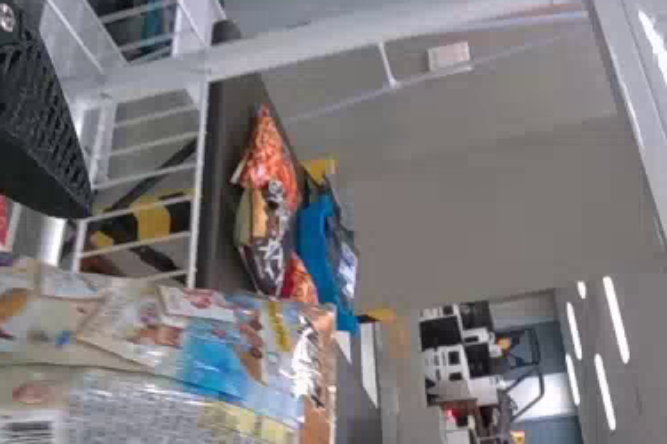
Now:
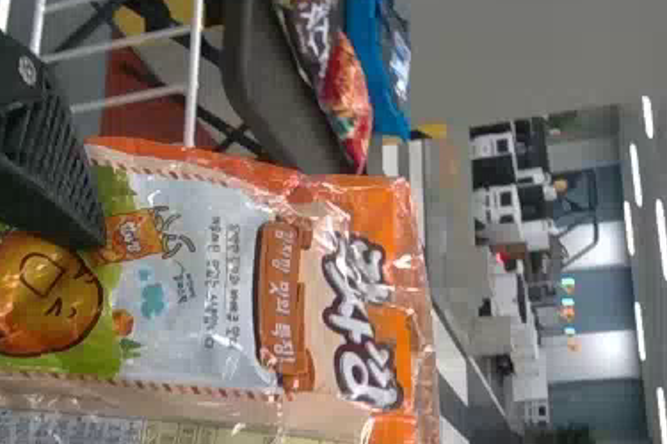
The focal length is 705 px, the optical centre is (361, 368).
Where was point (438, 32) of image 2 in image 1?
[381, 235]
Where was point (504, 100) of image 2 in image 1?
[444, 289]
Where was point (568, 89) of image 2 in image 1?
[501, 279]
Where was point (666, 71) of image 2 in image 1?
[585, 263]
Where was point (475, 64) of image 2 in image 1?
[416, 260]
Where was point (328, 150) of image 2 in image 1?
hidden
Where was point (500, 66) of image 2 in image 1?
[439, 261]
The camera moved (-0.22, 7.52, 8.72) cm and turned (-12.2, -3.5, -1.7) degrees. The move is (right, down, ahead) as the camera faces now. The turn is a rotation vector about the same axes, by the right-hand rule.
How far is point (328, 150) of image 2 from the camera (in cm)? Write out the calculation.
Same point in image 1: hidden, so can't triangulate
Estimated depth ≈ 127.9 cm
